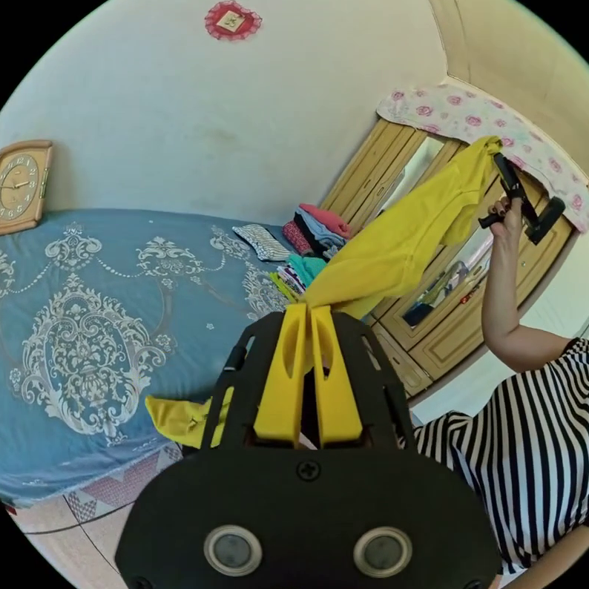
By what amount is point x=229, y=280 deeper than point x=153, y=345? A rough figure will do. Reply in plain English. By about 496mm.
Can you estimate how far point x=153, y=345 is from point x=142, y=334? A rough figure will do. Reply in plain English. Roughly 56mm.
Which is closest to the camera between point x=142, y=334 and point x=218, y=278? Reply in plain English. Point x=142, y=334 is the nearer one.
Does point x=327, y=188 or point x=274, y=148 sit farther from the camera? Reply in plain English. The farther one is point x=327, y=188.
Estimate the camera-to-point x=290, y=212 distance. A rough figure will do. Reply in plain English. Estimated at 2059mm.
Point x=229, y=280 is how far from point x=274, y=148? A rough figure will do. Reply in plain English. I get 1121mm.
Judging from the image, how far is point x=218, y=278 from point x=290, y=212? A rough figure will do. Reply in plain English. Around 1308mm, point to point.
